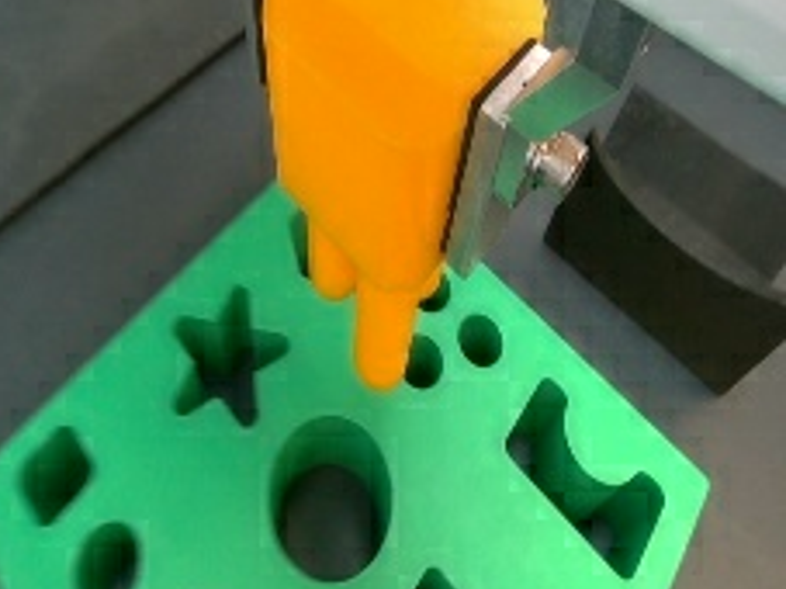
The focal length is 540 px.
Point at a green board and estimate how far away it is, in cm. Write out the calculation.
Position in the image: (528, 517)
Endpoints: (15, 438), (663, 438)
Size in the image = 663 - 15 = 648 px
Actual size ~ 28.6 cm
Distance = focal length * actual size / size in the image = 540 * 28.6 / 648 = 23.8 cm
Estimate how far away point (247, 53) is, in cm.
41.8
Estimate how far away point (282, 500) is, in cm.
26.8
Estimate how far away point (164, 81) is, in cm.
39.0
